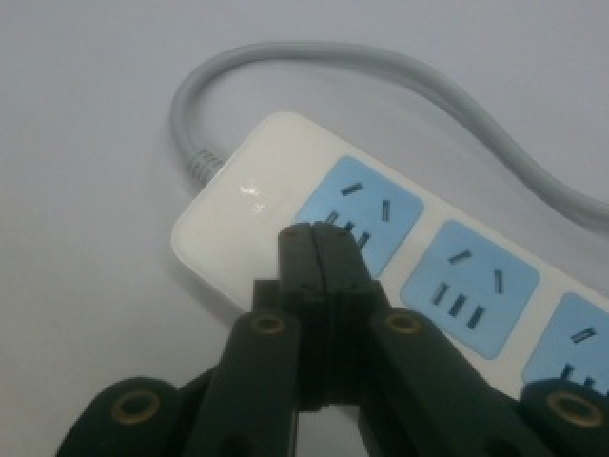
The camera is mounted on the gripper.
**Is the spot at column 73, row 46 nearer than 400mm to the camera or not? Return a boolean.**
true

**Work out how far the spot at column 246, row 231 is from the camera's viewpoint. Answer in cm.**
around 14.0cm

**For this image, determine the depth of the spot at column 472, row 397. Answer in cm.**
around 5.7cm

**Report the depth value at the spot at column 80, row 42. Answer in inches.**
around 7.8in

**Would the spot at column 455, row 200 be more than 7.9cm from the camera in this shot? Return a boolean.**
true

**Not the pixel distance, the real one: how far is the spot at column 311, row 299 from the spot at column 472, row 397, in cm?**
around 3.4cm

